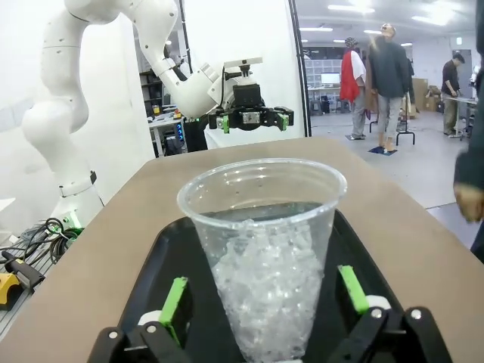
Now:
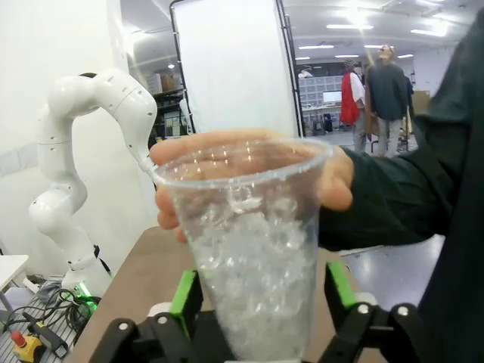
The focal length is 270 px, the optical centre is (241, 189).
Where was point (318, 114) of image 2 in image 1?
[315, 96]
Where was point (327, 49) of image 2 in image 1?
[325, 32]
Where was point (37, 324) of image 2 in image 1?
[16, 260]
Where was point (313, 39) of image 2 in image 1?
[314, 20]
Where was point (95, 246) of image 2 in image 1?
[92, 172]
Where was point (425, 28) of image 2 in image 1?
[426, 15]
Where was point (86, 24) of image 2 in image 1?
out of view
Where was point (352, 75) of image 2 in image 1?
[352, 53]
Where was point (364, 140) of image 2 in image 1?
[363, 118]
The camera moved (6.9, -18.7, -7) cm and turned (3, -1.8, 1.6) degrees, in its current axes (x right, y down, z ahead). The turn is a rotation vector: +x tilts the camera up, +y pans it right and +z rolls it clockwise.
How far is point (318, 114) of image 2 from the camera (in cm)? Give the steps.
In image 1: (315, 96)
Lens distortion: too large to triangulate
Estimated depth ≈ 628.3 cm
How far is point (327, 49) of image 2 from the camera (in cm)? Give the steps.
In image 1: (325, 32)
Lens distortion: too large to triangulate
Estimated depth ≈ 573.5 cm
